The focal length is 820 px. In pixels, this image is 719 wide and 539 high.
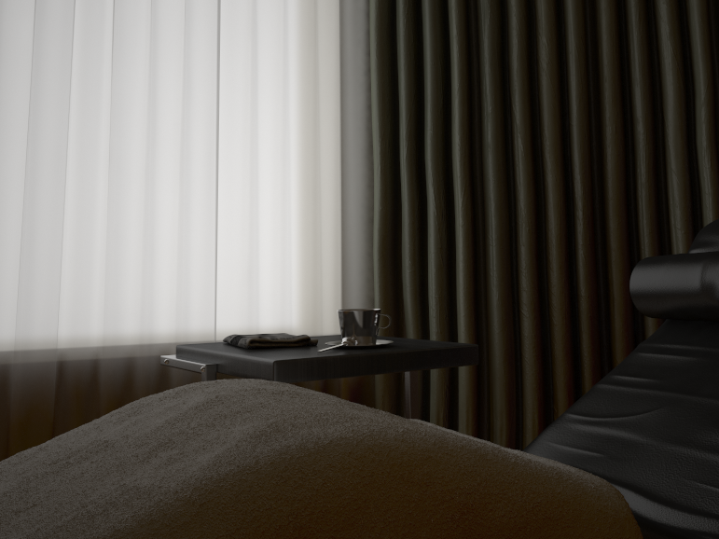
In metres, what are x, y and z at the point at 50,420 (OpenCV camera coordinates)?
(-0.87, 0.42, 2.46)

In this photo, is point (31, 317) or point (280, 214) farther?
point (280, 214)

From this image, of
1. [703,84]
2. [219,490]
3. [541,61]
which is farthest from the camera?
[541,61]

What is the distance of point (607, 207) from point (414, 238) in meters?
0.63

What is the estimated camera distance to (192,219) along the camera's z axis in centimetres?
262

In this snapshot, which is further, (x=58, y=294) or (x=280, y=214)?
(x=280, y=214)

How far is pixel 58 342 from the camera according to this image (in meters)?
2.50

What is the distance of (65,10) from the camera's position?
2.47m

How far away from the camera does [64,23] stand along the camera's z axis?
2470 mm

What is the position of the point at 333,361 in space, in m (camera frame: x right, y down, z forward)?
(-0.05, 0.18, 1.64)

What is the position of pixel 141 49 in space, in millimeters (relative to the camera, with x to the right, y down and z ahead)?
(-692, -694, 2580)

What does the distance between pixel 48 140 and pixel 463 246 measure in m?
1.30

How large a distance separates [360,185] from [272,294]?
1.58 ft

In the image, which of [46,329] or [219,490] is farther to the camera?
[46,329]

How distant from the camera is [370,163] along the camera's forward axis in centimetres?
288

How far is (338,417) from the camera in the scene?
96 cm

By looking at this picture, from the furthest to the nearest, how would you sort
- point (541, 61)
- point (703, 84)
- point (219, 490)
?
point (541, 61) → point (703, 84) → point (219, 490)

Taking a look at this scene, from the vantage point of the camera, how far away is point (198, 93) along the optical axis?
2638 millimetres

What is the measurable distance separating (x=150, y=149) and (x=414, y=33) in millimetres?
956

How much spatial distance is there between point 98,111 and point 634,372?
175cm

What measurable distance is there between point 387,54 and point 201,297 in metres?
1.02

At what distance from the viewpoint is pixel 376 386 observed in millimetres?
2801

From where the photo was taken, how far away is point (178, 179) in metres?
2.61
